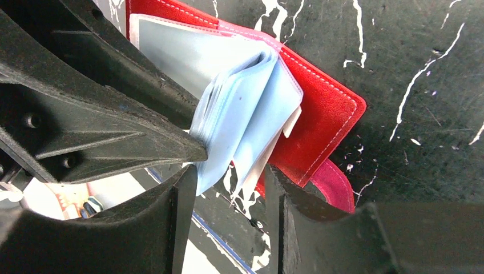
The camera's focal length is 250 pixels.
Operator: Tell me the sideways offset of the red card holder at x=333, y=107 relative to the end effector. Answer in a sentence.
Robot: The TCP must translate sideways to align with the red card holder at x=333, y=107, by 5.8 cm right.
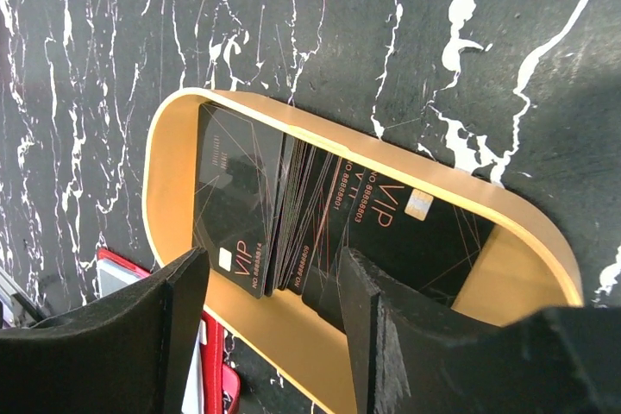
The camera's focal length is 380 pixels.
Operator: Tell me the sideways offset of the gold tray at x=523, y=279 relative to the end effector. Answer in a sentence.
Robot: The TCP must translate sideways to align with the gold tray at x=523, y=279, by 8.8 cm right.
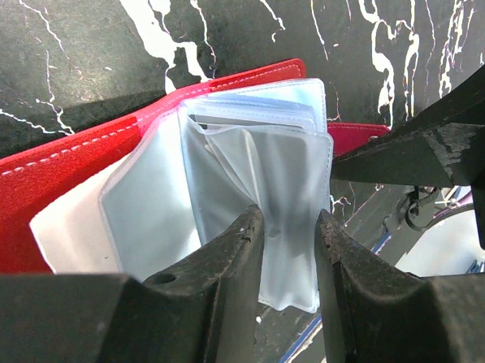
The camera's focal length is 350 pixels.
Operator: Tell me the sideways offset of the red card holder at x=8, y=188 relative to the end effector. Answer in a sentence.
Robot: The TCP must translate sideways to align with the red card holder at x=8, y=188, by 8.5 cm left.
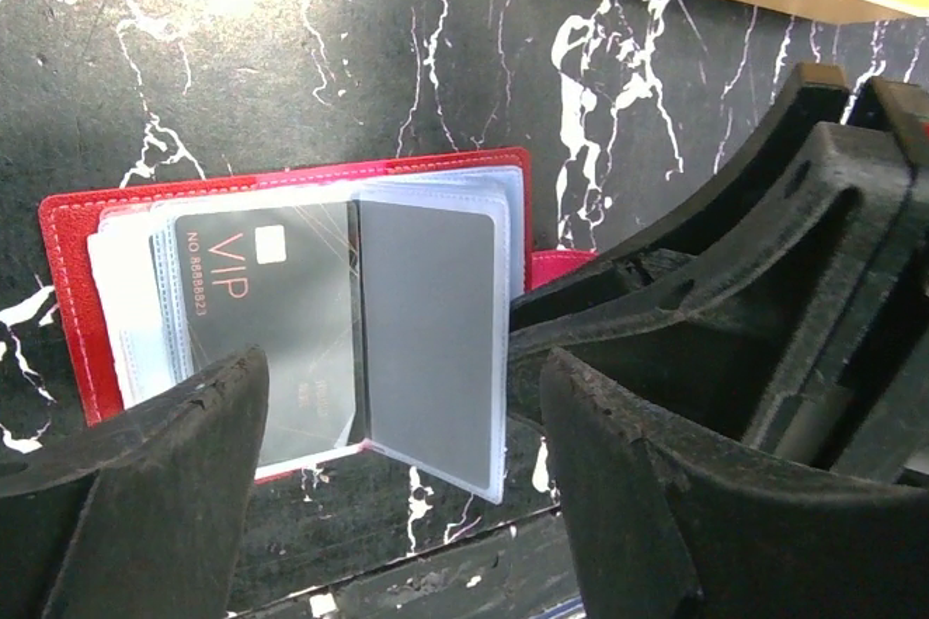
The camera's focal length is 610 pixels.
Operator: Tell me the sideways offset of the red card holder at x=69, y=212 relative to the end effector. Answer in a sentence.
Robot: The TCP must translate sideways to align with the red card holder at x=69, y=212, by 9.0 cm left.
